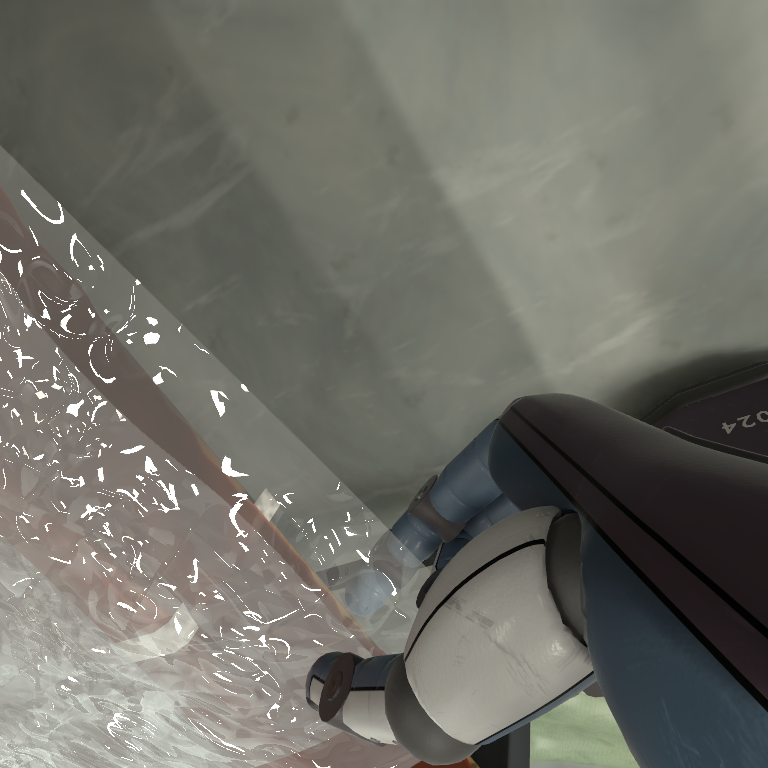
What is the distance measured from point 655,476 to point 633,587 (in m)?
0.015

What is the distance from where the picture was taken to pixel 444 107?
0.628 meters

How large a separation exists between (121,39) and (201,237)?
0.861 feet

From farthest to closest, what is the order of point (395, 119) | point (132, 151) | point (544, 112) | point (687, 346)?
point (132, 151)
point (687, 346)
point (395, 119)
point (544, 112)

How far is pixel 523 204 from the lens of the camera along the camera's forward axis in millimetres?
659

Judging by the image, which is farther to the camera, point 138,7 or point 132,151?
point 132,151

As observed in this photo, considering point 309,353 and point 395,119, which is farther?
point 309,353

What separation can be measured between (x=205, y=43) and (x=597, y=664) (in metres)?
0.798

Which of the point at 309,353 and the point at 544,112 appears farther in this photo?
the point at 309,353

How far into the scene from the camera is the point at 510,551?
0.246 ft

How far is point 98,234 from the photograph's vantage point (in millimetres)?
841

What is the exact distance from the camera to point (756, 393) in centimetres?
59.0

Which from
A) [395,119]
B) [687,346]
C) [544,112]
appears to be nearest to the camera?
[544,112]

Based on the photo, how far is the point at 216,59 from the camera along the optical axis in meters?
0.667

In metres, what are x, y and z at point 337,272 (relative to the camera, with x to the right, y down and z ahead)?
(-0.068, -0.164, 0.768)

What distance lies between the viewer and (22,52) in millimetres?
727

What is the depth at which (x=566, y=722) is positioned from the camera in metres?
1.115

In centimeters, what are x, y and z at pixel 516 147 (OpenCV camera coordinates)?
(16.0, -28.5, 63.0)

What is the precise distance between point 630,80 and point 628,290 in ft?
0.788

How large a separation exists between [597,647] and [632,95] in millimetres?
669

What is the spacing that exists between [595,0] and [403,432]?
2.018 ft

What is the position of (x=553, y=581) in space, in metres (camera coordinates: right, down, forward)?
(0.023, 0.027, 0.071)

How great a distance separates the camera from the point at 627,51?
0.559 m
